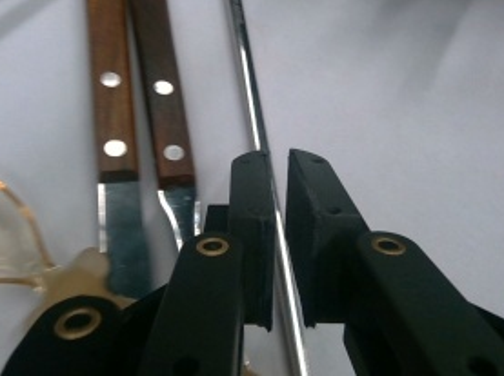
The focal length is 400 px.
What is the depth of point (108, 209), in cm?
12.6
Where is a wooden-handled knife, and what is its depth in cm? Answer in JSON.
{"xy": [110, 68], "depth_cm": 14.3}
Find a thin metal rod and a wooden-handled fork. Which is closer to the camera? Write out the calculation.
Thin metal rod: pixel (246, 59), depth: about 16.9 cm
Wooden-handled fork: pixel (157, 77), depth: about 14.5 cm
Compare the depths: 14.5 < 16.9
Answer: wooden-handled fork
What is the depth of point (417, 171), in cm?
15.9
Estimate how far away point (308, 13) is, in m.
0.190
